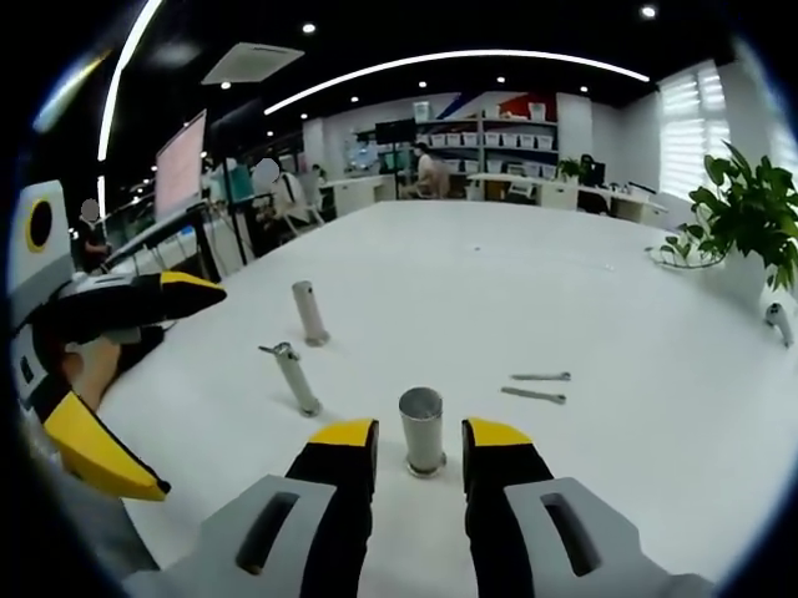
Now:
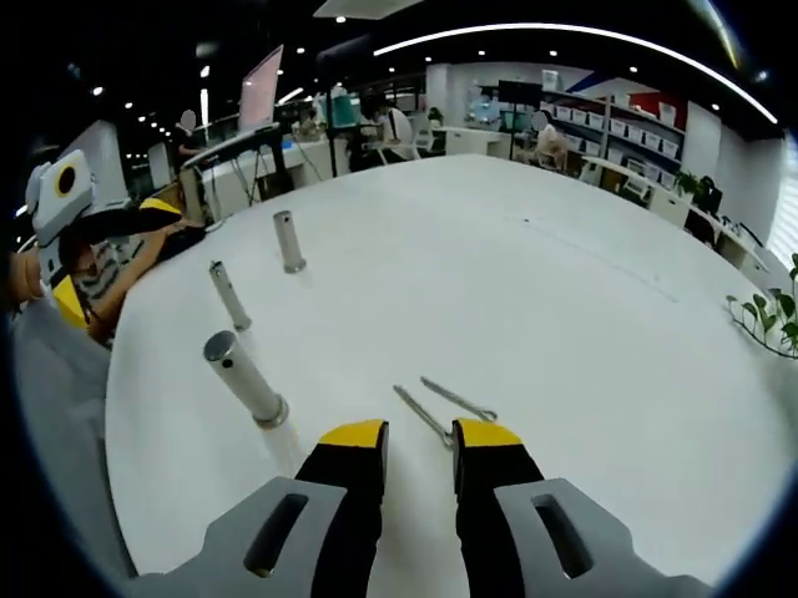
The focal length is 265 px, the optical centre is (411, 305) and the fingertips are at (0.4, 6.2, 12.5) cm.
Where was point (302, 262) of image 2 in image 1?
[324, 333]
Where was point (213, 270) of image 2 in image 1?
[281, 352]
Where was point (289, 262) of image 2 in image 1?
[313, 334]
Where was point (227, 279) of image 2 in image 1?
[294, 360]
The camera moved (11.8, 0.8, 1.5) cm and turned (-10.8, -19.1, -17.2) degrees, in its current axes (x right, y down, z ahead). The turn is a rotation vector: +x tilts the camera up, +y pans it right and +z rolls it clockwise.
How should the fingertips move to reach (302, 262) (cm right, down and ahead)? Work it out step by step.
Same point in image 1: (324, 333)
Lens distortion: small
With the camera's turn undone = (324, 333) rotated by (10.8, 19.1, 17.2) degrees = (417, 270)
Shift in x = 417 − 302 = 115 px
Pixels from centre = 417 − 411 = 6 px
Depth = (focal length × move right − pixels from centre × move ahead) ÷ shift = (265 × 11.8 − 6 × 1.5) ÷ 115 = (3127 − 9) ÷ 115 = 3118 ÷ 115 = 27.1 cm
Right of the camera ≈ -12.0 cm
Down from the camera ≈ -4.7 cm
From the fingertips = (right, down, depth) − fingertips = (-12.0, -4.7, 27.1) − (0.4, 6.2, 12.5) = (-12.4, -10.9, 14.6) cm
Between the fingers? no
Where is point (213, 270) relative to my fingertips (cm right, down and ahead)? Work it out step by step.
Same point in image 1: (281, 352)
Lens distortion: too large to triangulate
Estimated depth ≈ 15.6 cm
Right of the camera ≈ -14.7 cm
Down from the camera ≈ -2.5 cm
From the fingertips = (right, down, depth) − fingertips = (-14.7, -2.5, 15.6) − (0.4, 6.2, 12.5) = (-15.1, -8.7, 3.1) cm
Between the fingers? no
